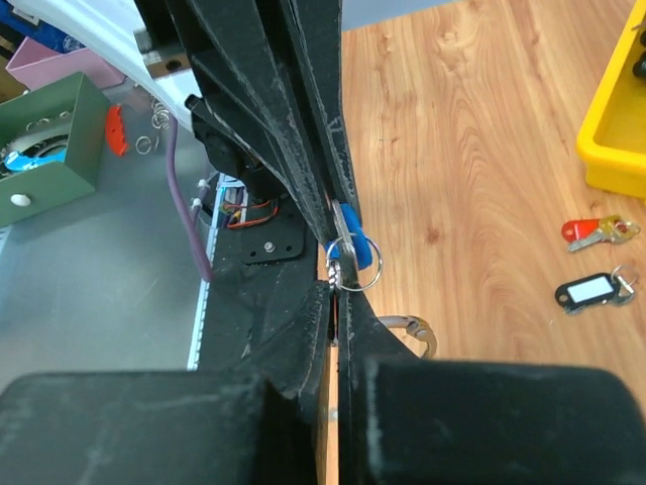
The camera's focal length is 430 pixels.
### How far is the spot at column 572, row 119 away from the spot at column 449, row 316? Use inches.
9.3 in

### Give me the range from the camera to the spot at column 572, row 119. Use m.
0.418 m

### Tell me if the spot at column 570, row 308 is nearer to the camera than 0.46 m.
Yes

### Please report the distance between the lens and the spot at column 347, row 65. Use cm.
56.6 cm

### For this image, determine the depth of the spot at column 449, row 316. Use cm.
36.9 cm

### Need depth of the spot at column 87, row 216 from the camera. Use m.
0.588 m

